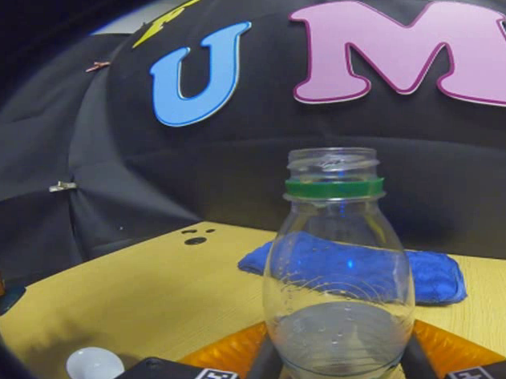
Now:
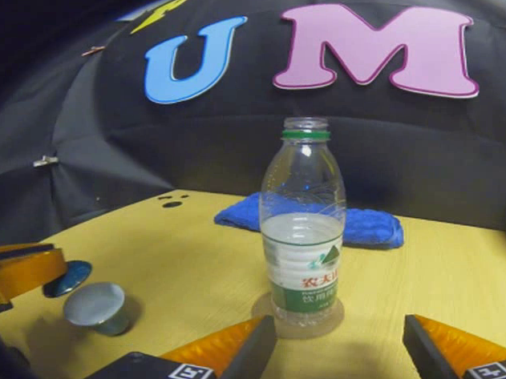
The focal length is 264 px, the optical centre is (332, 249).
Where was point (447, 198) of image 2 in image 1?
out of view
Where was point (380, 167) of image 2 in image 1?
[435, 197]
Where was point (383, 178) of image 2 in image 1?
[439, 210]
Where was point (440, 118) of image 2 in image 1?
[502, 134]
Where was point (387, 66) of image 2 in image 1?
[431, 69]
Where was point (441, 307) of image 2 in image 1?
out of view
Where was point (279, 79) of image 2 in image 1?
[301, 92]
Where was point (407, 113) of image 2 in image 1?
[464, 128]
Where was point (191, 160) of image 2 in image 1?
[213, 191]
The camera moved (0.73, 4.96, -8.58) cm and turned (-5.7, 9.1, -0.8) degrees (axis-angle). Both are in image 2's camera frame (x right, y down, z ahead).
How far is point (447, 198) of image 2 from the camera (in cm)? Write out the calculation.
Same point in image 1: out of view, so can't triangulate
Depth ≈ 47.8 cm
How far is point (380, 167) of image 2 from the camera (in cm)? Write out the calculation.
Same point in image 1: (435, 197)
Lens distortion: too large to triangulate
Depth ≈ 47.4 cm
